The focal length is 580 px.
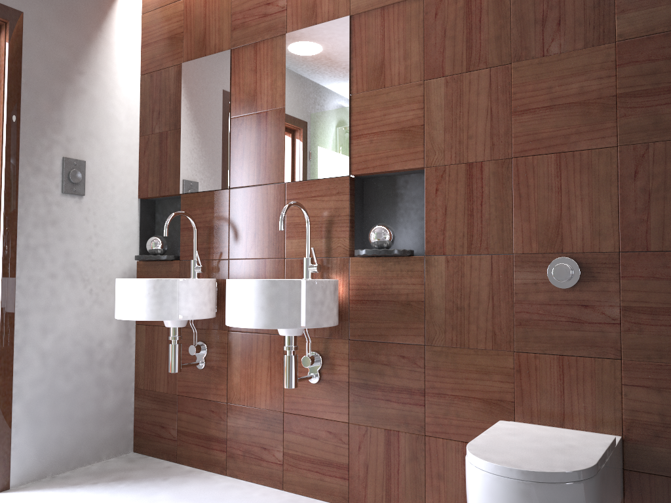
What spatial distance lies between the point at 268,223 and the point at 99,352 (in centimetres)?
106

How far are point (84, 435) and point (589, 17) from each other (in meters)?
2.65

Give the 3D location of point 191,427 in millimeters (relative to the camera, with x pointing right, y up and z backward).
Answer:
(-663, -811, -2678)

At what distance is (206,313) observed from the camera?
2.41 metres

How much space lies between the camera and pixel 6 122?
7.89ft

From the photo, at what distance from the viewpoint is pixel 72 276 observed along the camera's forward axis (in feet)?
8.66

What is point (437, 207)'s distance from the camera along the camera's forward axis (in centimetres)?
206

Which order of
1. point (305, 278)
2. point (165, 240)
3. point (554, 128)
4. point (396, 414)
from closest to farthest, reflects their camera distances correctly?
1. point (554, 128)
2. point (396, 414)
3. point (305, 278)
4. point (165, 240)

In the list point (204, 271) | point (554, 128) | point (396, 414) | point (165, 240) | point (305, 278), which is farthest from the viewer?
point (165, 240)

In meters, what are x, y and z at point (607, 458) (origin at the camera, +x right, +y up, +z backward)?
(0.70, -0.53, -1.50)

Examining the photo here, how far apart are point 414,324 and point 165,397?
137cm

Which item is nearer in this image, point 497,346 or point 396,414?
point 497,346

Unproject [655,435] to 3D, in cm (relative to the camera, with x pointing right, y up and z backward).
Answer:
(91, -52, -165)

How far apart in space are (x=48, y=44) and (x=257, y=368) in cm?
170

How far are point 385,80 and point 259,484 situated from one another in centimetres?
173

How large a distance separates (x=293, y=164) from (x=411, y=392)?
3.39 feet

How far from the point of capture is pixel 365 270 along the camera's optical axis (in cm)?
221

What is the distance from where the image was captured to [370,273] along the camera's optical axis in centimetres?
220

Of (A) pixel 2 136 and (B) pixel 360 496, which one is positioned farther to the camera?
(A) pixel 2 136

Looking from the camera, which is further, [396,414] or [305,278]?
[305,278]

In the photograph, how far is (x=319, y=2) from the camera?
2.38 metres

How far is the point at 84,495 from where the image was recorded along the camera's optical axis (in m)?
2.32

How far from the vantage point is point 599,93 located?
70.0 inches
